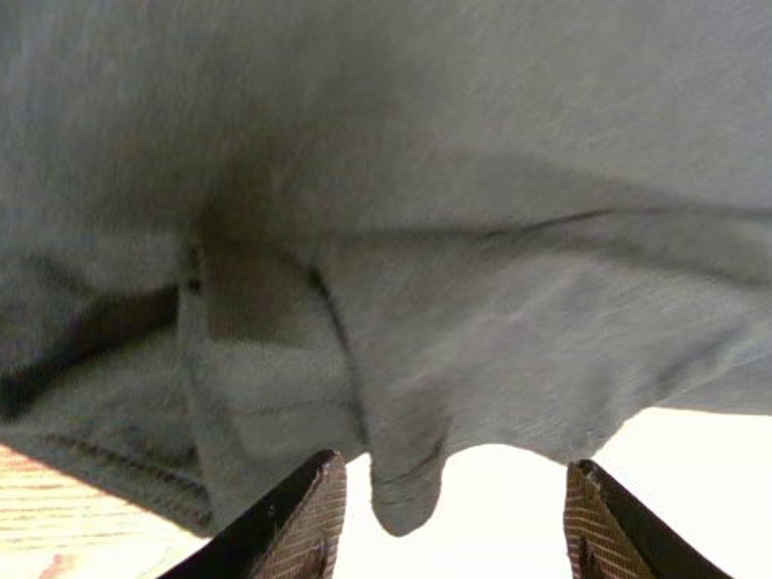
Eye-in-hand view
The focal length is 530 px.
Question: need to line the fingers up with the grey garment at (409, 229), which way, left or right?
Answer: left

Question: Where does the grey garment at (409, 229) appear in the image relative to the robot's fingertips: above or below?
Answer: above

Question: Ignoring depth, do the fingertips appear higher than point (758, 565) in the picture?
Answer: yes

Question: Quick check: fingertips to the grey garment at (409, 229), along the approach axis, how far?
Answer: approximately 7.4 centimetres

